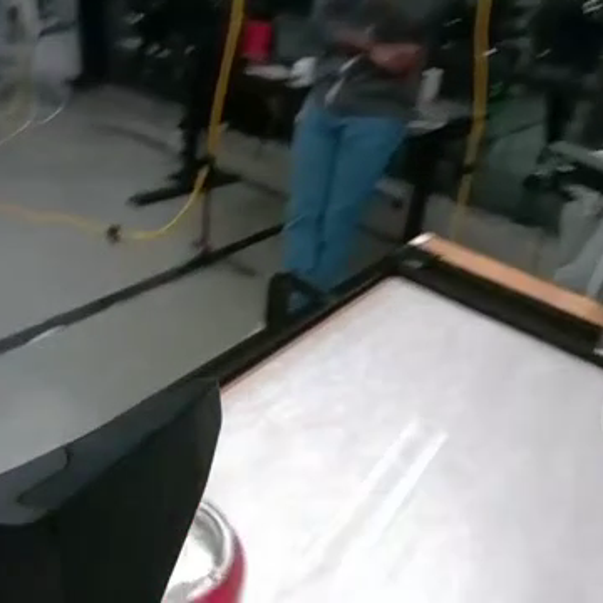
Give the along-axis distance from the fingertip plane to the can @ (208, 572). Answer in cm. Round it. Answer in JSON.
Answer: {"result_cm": 7}
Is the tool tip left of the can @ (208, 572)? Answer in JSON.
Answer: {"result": false}
